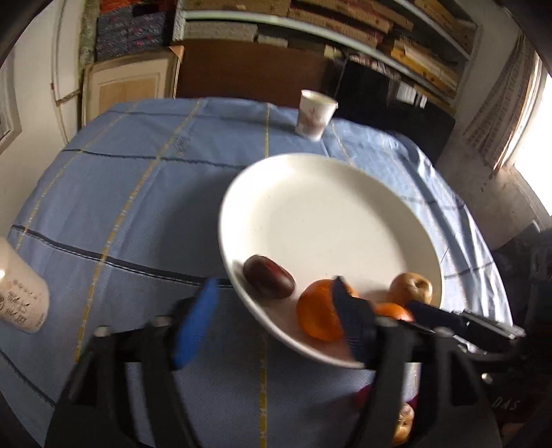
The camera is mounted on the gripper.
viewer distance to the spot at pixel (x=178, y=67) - 79 centimeters
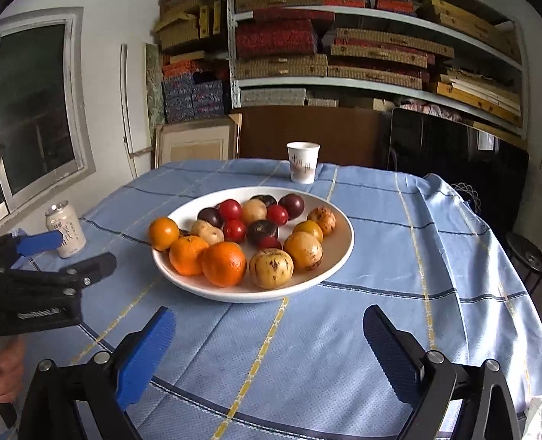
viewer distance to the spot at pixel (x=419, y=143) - 101 centimeters
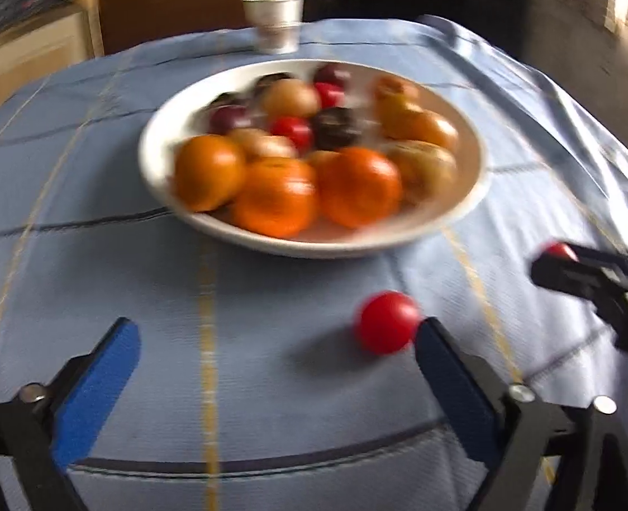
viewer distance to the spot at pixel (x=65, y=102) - 34 centimeters
